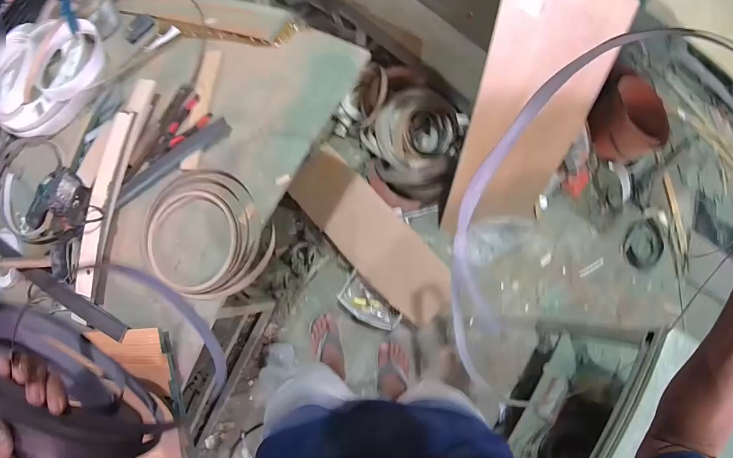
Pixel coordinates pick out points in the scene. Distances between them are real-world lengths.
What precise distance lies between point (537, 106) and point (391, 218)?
848mm

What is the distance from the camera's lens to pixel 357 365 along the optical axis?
128.8cm

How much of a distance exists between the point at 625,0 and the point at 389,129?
0.86m

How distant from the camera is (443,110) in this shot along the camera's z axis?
1323 millimetres

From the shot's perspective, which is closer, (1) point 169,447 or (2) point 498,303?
(1) point 169,447

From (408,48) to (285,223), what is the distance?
30.41 inches

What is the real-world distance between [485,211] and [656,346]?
779 mm

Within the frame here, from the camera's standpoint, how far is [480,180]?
23.67 inches

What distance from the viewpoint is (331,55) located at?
0.78 meters

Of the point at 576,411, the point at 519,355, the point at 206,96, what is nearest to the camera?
the point at 206,96

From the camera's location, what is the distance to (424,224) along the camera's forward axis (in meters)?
1.40

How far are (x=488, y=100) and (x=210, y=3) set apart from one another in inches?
29.84

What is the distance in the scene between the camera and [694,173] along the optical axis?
1.41m

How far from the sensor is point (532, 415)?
1.04 m

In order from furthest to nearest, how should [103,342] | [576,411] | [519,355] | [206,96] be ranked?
[519,355]
[576,411]
[206,96]
[103,342]

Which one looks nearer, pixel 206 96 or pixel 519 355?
pixel 206 96

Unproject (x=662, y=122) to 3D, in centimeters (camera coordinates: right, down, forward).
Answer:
(115.3, -40.8, 114.2)

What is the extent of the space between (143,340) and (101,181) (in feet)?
1.10

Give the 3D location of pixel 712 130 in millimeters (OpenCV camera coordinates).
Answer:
(1943, -539, 1466)

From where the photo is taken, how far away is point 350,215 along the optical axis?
1257mm

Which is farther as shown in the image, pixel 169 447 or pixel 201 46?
pixel 201 46

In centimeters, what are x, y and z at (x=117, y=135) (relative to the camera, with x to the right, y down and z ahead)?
(-53.0, -19.1, 67.7)

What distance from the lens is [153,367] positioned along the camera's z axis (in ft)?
1.91
